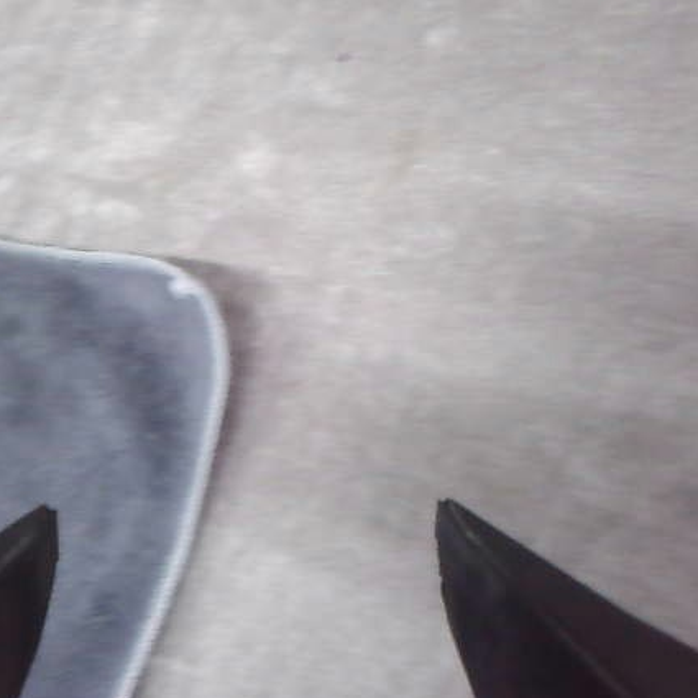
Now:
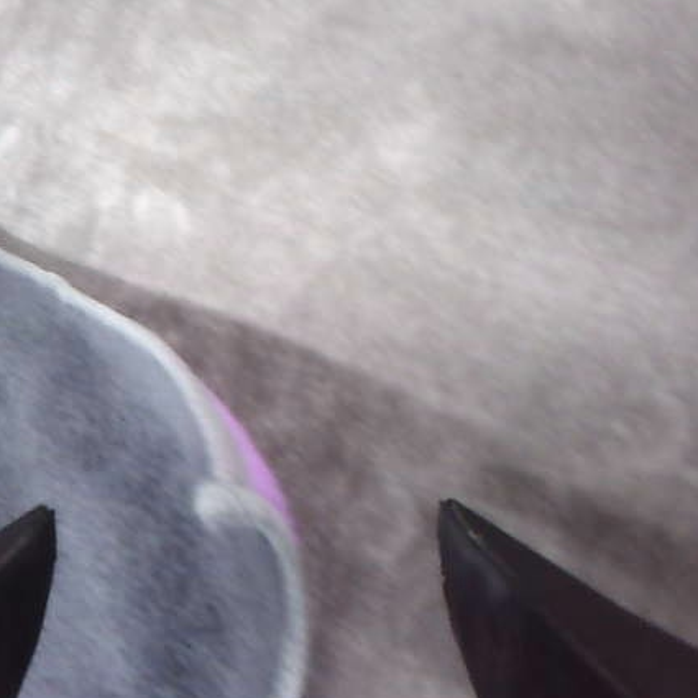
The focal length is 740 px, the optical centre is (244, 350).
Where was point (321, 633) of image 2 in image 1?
[229, 382]
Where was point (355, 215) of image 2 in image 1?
[227, 195]
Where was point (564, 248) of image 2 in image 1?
[323, 195]
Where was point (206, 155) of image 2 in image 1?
[140, 178]
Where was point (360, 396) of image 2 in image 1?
[238, 275]
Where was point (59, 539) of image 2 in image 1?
[71, 388]
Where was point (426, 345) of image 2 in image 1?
[267, 246]
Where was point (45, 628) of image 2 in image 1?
[68, 435]
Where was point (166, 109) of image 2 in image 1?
[112, 157]
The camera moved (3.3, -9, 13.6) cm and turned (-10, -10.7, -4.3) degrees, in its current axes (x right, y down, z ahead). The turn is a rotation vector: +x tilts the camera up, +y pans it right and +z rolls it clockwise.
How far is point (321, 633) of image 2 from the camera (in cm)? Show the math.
Match in image 1: (229, 382)
Lens distortion: small
Corrected for the turn = (229, 382) rotated by (10, 10.7, 4.3) degrees = (372, 256)
Parallax in y = 256 − 633 = -377 px
Pixels from centre = 256 − 350 = -94 px
Depth = (focal length × move down − pixels from centre × move ahead) ÷ parallax = (740 × (-9) − (-94) × 13.6) ÷ (-377) = (-6660 − (-1278.4)) ÷ (-377) = -5381.6 ÷ (-377) = 14.3 cm
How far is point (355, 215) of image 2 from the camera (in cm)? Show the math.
Match in image 1: (227, 195)
Lens distortion: small
Corrected for the turn = (227, 195) rotated by (10, 10.7, 4.3) degrees = (387, 54)
Parallax in y = 54 − 215 = -161 px
Pixels from centre = 54 − 350 = -296 px
Depth = (focal length × move down − pixels from centre × move ahead) ÷ parallax = (740 × (-9) − (-296) × 13.6) ÷ (-161) = (-6660 − (-4025.6)) ÷ (-161) = -2634.4 ÷ (-161) = 16.4 cm
